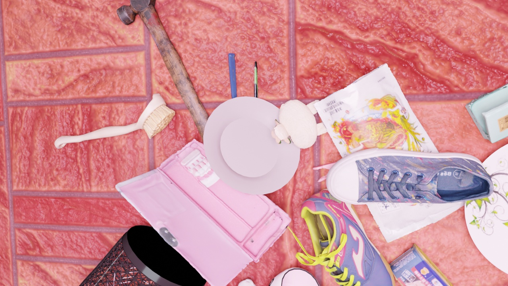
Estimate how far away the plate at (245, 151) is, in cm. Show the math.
Edges: (204, 149), (300, 149)
True size across the line of sight ≈ 16.4 cm
Size in the image = 300 − 204 = 96 px
Focal length ≈ 360 px
Depth = focal length × true size / size in the image = 360 × 16.4 / 96 = 61.5 cm
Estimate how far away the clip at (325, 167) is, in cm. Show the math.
Edges: (313, 167), (336, 162)
True size across the line of sight ≈ 4.2 cm
Size in the image = √((336 − 313)² + (167 − 162)²) = 24 px
Depth = focal length × true size / size in the image = 360 × 4.2 / 24 = 63.0 cm
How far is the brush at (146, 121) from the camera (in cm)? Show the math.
Edges: (57, 148), (164, 99)
True size across the line of sight ≈ 22.8 cm
Size in the image = √((164 − 57)² + (148 − 99)²) = 118 px
Depth = focal length × true size / size in the image = 360 × 22.8 / 118 = 69.6 cm
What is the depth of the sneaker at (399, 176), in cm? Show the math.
Edges: (325, 179), (491, 178)
True size across the line of sight ≈ 24.6 cm
Size in the image = √((491 − 325)² + (179 − 178)²) = 166 px
Depth = focal length × true size / size in the image = 360 × 24.6 / 166 = 53.3 cm
